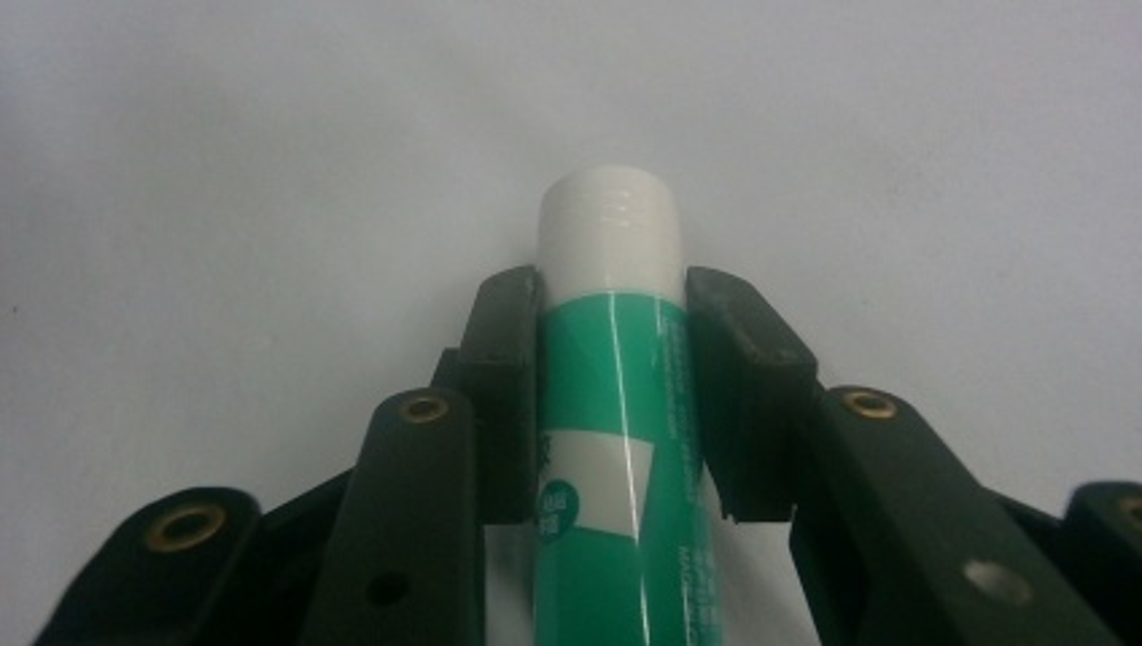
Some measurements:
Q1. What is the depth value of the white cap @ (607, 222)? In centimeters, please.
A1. 8.5

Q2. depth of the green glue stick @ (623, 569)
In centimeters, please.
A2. 6.4

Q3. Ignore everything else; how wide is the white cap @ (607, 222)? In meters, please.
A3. 0.021

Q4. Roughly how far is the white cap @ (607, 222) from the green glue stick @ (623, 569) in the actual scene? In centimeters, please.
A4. 4.7

